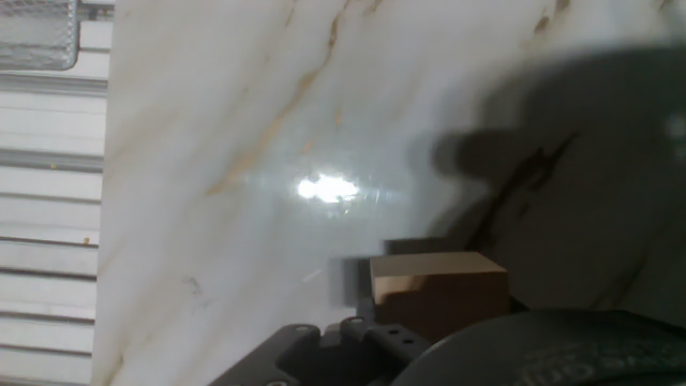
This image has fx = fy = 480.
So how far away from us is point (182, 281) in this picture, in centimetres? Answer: 28.9
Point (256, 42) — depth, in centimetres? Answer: 28.4
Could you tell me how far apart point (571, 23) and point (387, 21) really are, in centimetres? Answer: 10.3
